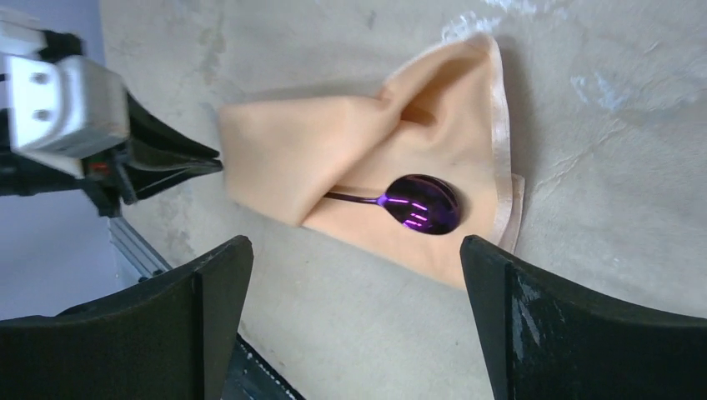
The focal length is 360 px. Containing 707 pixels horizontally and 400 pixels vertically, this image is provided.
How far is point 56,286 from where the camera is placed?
0.636 m

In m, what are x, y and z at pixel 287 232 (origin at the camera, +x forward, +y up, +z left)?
(0.338, -0.025, 0.068)

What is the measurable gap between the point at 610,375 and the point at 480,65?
0.503 feet

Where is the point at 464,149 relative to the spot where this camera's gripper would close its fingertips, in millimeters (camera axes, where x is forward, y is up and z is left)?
(26, 43, -52)

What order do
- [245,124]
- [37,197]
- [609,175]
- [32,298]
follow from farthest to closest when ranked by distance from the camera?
[32,298]
[37,197]
[245,124]
[609,175]

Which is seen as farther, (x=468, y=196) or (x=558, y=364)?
(x=468, y=196)

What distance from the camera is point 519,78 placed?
0.184m

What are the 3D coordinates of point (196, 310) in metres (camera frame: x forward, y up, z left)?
(0.099, -0.029, 0.045)

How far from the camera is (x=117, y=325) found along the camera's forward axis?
0.067m

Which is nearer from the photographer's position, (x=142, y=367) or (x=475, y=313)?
(x=142, y=367)

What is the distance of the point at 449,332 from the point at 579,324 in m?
0.189

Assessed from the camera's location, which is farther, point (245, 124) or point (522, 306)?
point (245, 124)

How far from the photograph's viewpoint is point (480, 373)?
0.240m

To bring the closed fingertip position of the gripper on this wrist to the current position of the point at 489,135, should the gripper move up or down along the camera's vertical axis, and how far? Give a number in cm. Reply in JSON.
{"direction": "up", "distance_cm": 4.9}

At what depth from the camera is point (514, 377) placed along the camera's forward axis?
3.97 inches

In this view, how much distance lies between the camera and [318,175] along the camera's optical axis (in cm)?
24.6

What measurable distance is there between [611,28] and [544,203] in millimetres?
85

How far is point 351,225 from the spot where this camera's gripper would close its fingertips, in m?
0.109

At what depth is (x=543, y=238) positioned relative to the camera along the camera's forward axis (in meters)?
0.195

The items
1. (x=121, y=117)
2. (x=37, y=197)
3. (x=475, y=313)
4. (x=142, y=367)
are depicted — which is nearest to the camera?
(x=142, y=367)

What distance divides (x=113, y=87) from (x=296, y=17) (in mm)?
138

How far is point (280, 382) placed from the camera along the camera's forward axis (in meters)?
0.408

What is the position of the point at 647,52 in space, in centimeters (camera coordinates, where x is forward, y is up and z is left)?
(15.1, 6.5, -12.1)

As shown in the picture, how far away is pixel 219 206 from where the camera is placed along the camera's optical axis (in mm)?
406

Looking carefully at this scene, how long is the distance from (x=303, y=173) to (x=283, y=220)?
2.38 inches

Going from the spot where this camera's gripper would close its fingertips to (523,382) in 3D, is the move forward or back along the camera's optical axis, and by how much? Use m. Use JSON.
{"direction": "back", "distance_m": 0.055}

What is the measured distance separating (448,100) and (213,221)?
0.330 m
